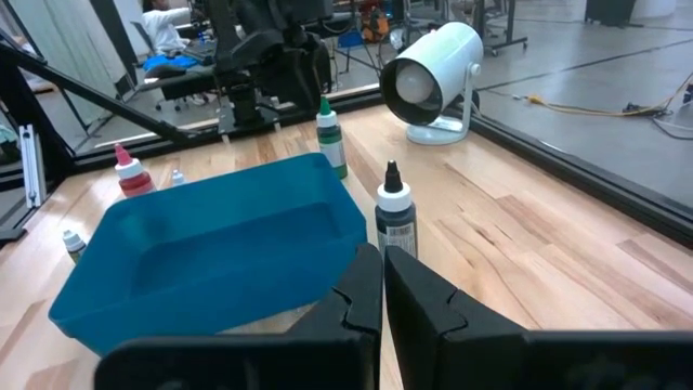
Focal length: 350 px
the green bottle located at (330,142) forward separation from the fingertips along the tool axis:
38.2 centimetres.
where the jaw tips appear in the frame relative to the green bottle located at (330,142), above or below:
Below.
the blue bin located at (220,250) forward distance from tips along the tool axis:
26.5 centimetres.
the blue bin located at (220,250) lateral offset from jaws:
Left 15.9 centimetres.
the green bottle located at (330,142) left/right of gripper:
Left.
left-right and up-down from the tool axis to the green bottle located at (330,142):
Left 3.4 centimetres and down 4.4 centimetres.
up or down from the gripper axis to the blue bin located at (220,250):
Down.
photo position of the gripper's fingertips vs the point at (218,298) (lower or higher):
Higher.
